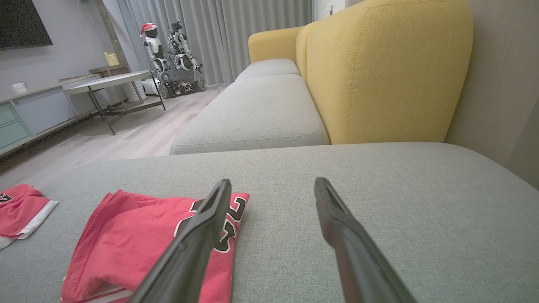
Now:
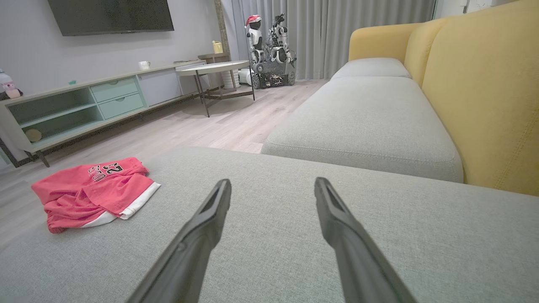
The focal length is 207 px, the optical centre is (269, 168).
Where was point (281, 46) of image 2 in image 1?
[184, 53]
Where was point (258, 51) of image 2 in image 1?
[161, 60]
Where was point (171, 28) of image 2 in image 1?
[48, 43]
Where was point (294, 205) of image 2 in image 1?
[188, 185]
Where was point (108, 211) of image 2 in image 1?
[2, 235]
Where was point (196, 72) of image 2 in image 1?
[89, 88]
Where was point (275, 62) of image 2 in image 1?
[181, 69]
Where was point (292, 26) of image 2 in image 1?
[192, 33]
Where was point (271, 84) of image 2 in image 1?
[181, 92]
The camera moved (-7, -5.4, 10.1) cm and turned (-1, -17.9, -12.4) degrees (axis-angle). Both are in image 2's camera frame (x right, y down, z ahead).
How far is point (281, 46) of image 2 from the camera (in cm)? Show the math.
In image 1: (184, 53)
Lens distortion: small
With the camera's turn undone = (184, 53) rotated by (1, 17.9, 12.4) degrees = (277, 47)
Shift in x = 277 - 281 = -4 px, too small to triangulate
Estimated depth ~ 317.2 cm
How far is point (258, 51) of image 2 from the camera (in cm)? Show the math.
In image 1: (161, 60)
Lens distortion: small
With the camera's turn undone = (161, 60) rotated by (1, 17.9, 12.4) degrees = (256, 52)
Shift in x = 256 - 258 = -2 px, too small to triangulate
Estimated depth ~ 346.6 cm
